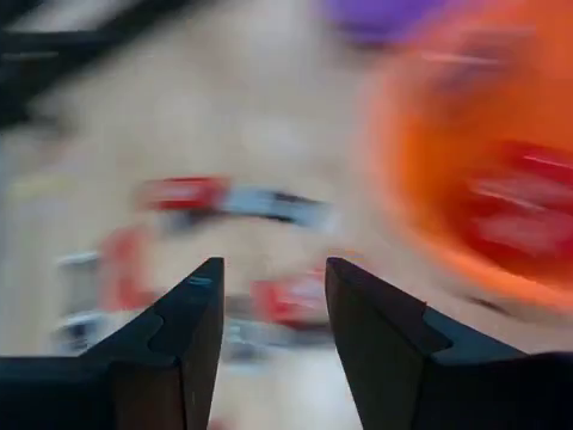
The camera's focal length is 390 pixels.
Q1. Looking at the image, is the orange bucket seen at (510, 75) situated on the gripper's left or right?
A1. right

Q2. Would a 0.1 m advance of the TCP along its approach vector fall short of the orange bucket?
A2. yes

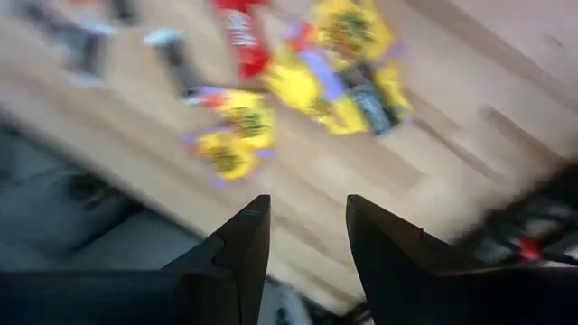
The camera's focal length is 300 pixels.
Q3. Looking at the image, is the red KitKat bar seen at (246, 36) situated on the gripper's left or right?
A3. left

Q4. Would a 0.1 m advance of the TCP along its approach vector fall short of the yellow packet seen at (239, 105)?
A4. yes

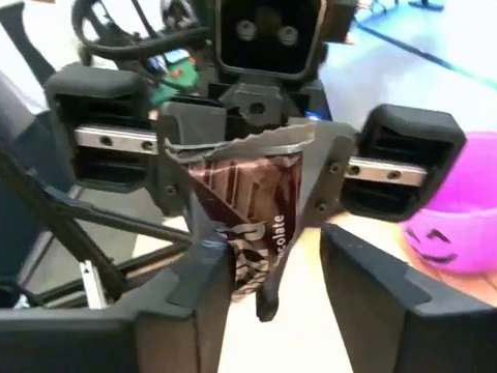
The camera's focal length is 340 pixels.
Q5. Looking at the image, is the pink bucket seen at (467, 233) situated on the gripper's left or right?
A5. right

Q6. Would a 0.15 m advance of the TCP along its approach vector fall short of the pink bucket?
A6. yes

